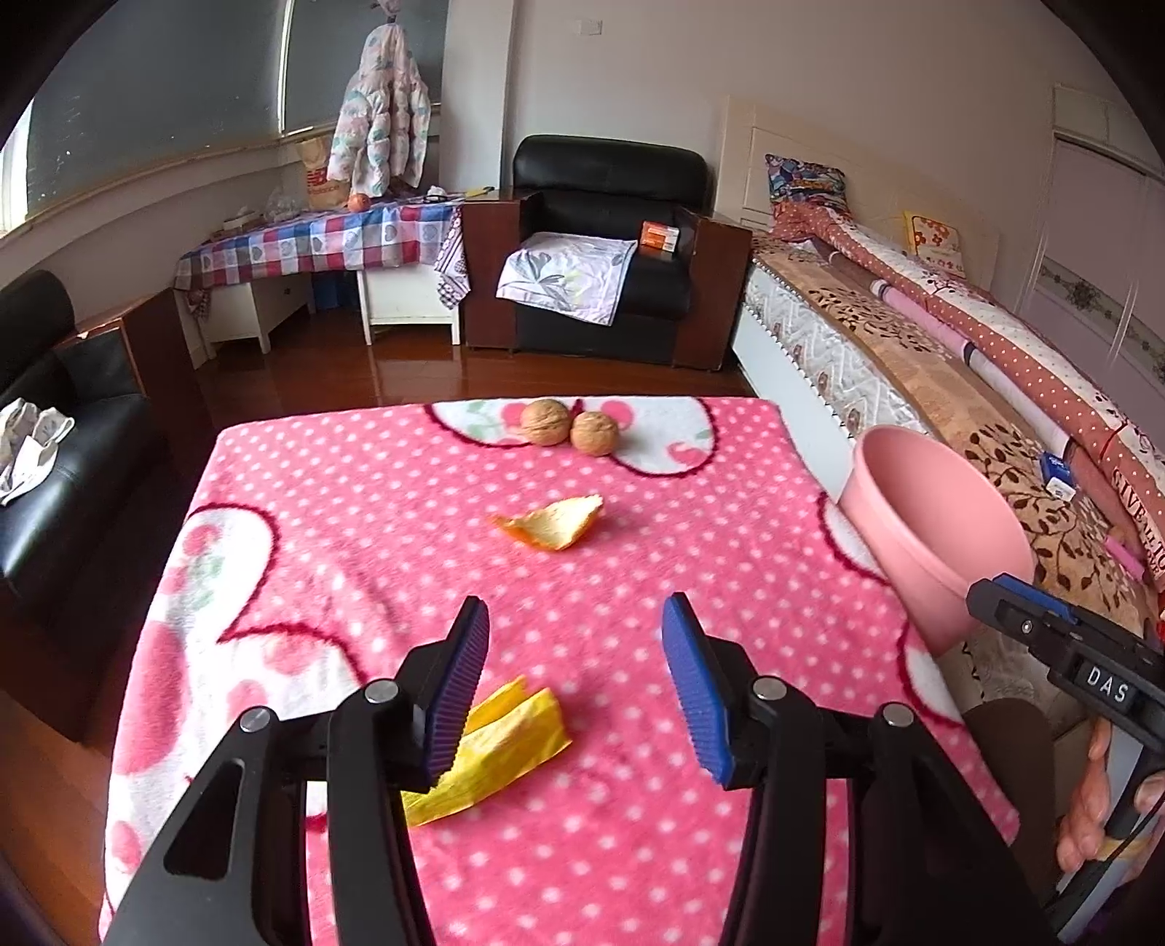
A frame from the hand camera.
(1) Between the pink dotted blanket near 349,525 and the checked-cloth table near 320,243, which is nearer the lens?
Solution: The pink dotted blanket.
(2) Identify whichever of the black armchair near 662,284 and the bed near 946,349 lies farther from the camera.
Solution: The black armchair.
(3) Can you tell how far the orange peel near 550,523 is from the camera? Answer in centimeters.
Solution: 28.3 centimeters.
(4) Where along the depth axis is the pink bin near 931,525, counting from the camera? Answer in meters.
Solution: 0.401 meters.
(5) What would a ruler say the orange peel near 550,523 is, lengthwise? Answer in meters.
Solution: 0.055 meters.
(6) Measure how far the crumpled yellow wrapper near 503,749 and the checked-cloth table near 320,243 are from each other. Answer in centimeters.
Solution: 165.4 centimeters.
